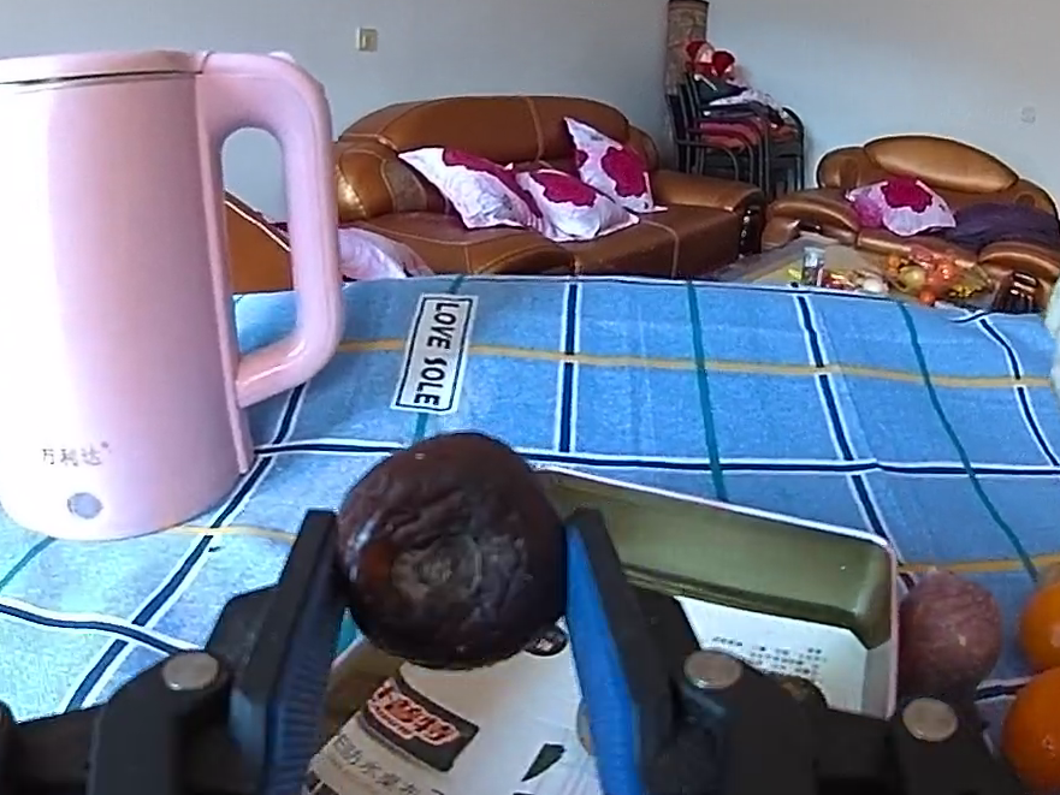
width check, the dark round fruit at pixel 449,534 vs 3 inches: is it wider
Answer in JSON.

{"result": false}

In this picture, how far from the camera is the dark round fruit at pixel 449,534, in inches? Answer in JSON.

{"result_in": 4.1}

Find the depth of the kettle at pixel 114,377. Answer in inches. Answer in JSON.

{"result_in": 11.6}

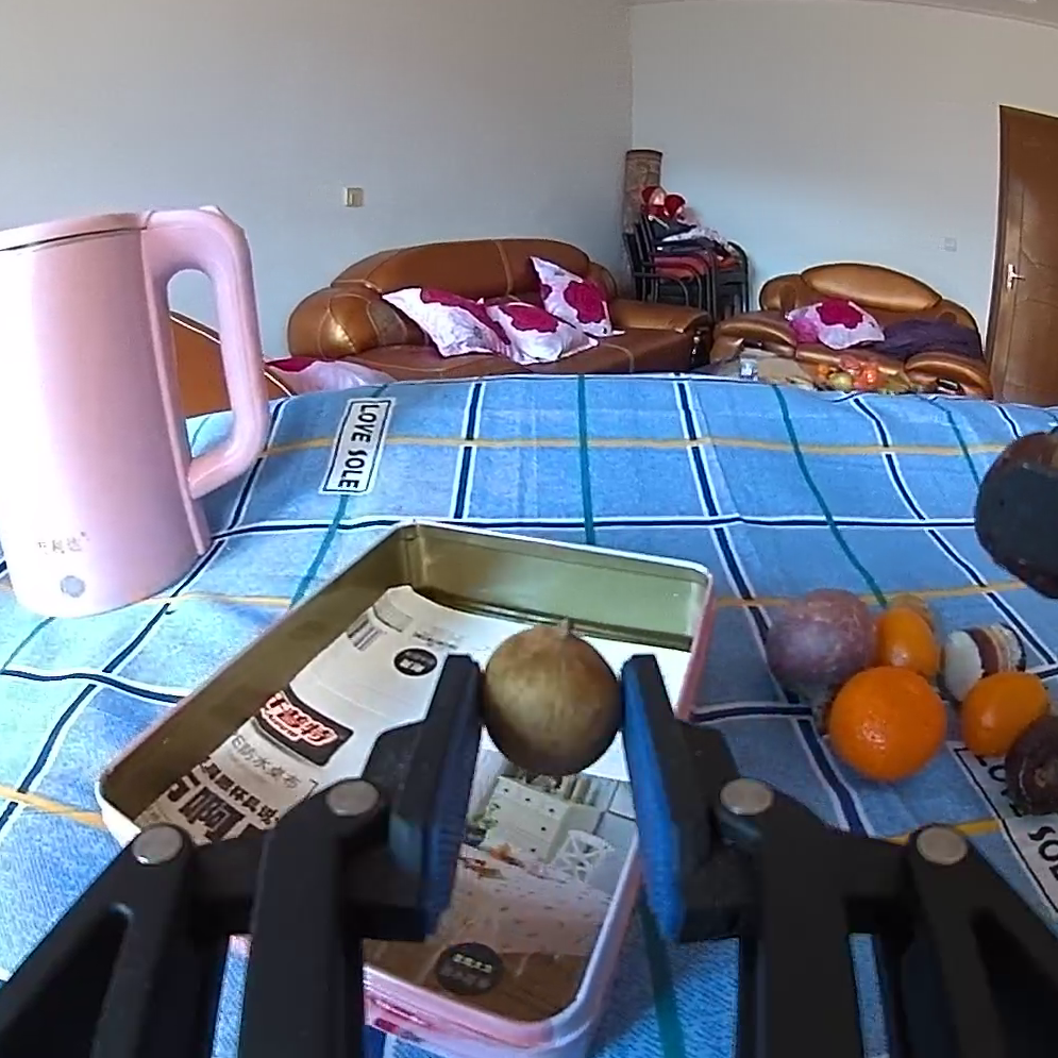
In this picture, how far from the camera is the brownish fruit at pixel 553,697, in inches? Answer in JSON.

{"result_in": 4.3}

Find the depth of the purple fruit at pixel 824,635. Answer in inches. Answer in JSON.

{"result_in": 9.1}

